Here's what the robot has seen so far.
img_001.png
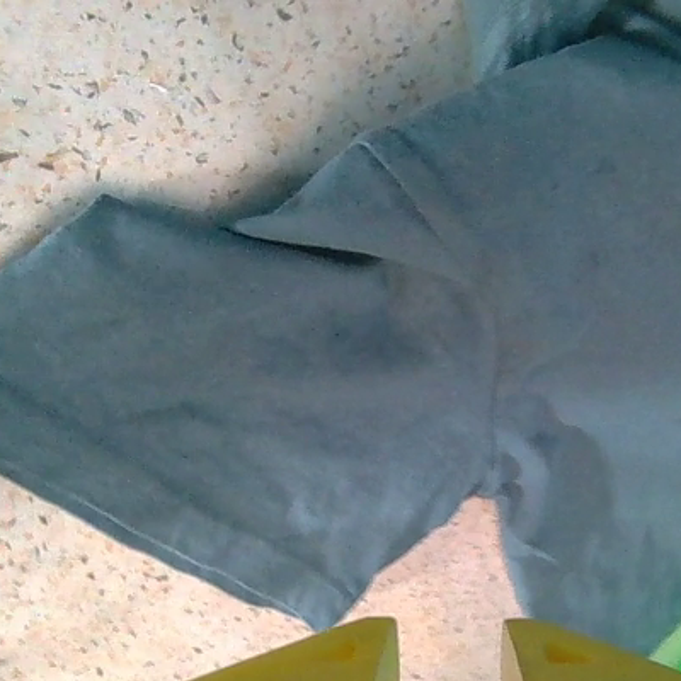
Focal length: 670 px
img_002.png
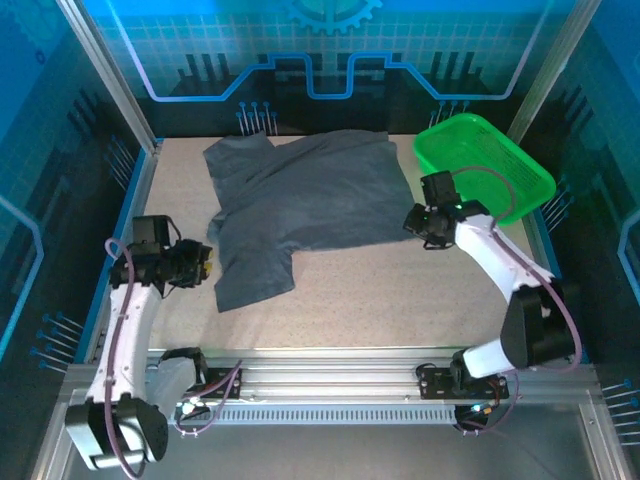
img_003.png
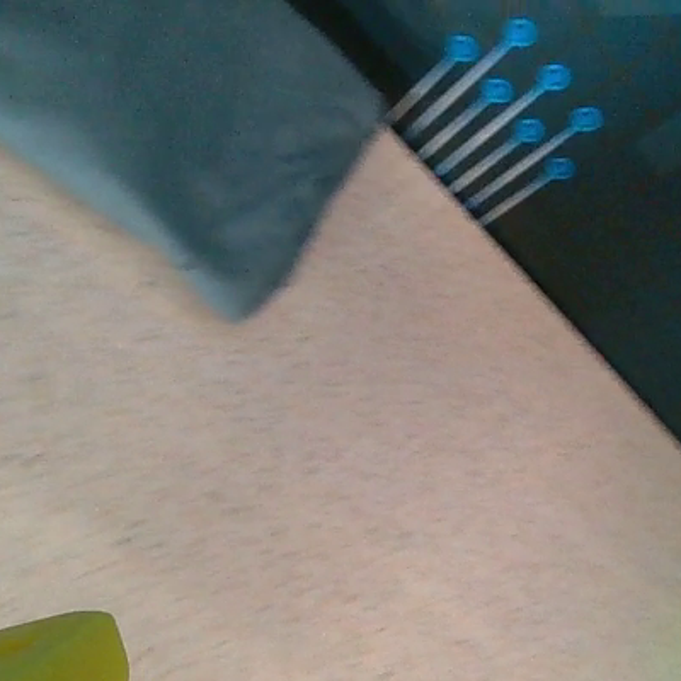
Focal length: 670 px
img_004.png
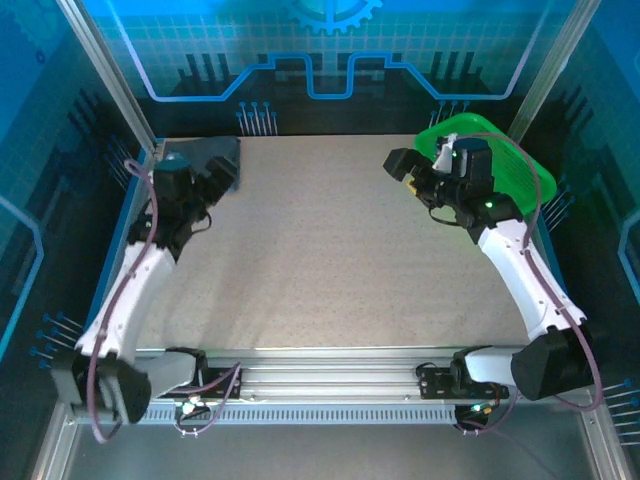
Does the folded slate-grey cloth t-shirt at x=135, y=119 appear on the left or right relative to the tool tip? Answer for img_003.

left

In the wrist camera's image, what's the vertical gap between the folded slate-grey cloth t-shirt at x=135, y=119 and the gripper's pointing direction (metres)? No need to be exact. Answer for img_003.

up 0.05 m

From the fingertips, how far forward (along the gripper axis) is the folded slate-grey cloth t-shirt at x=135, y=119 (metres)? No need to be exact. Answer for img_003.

0.29 m

